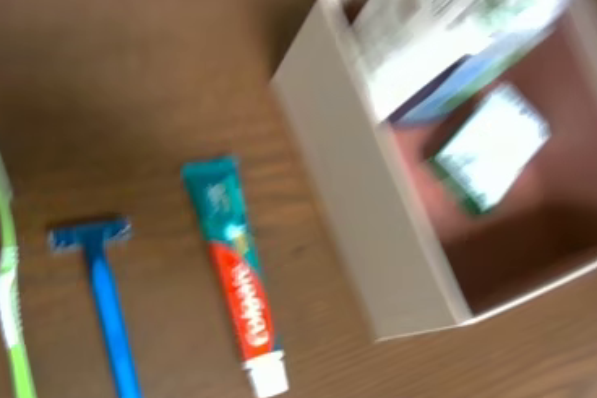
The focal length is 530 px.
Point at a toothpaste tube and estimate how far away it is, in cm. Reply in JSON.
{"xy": [210, 176], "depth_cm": 31.7}
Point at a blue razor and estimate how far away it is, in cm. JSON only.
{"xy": [91, 234], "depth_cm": 28.7}
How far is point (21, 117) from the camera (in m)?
0.297
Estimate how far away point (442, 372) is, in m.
0.353
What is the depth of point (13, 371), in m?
0.266
